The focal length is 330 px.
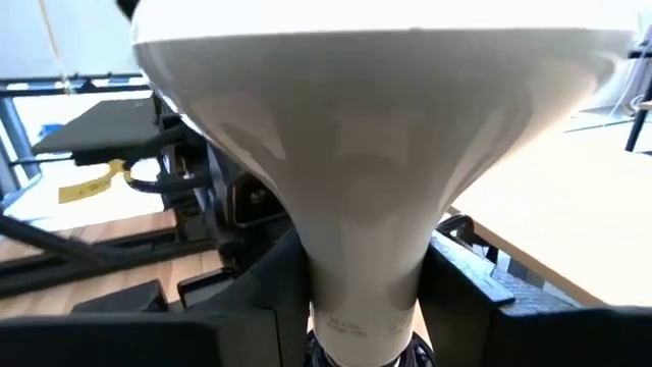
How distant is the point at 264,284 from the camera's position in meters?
0.067

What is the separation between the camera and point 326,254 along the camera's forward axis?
79 mm

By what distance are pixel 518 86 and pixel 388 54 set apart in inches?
0.79

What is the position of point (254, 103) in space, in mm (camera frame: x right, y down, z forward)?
(-12, -13, 53)

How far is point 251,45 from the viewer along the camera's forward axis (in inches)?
1.93

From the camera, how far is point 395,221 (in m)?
0.068

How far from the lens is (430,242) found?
90mm

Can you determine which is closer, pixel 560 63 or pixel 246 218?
pixel 560 63

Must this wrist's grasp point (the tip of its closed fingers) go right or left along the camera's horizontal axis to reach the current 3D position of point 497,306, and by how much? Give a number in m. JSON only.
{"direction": "right", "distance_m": 0.019}

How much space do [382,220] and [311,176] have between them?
0.018m

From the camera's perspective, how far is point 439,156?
2.18 inches

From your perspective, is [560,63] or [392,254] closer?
[560,63]

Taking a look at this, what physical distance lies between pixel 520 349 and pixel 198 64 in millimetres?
67

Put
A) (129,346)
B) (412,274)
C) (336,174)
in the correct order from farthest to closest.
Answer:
(412,274) > (336,174) > (129,346)

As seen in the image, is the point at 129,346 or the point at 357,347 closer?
the point at 129,346

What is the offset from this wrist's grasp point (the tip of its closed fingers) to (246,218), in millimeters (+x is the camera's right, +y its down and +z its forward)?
(-48, -3, 38)

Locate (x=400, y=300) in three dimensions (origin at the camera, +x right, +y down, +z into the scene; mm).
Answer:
(19, 31, 88)

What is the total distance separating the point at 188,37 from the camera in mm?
50

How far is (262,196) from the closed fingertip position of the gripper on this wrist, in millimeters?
58

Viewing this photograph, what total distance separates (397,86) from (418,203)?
0.085 feet

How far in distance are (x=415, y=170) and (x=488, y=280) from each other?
0.030 meters

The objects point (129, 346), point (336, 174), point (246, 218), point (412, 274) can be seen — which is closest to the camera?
point (129, 346)

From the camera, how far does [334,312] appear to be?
9.0 centimetres

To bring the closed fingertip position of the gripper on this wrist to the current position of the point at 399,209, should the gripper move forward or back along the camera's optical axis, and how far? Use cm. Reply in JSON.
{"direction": "back", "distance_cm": 4.4}

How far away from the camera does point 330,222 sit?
7.1 cm

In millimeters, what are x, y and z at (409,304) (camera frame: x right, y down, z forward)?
(22, 33, 92)

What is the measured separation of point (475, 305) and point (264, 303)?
0.133ft
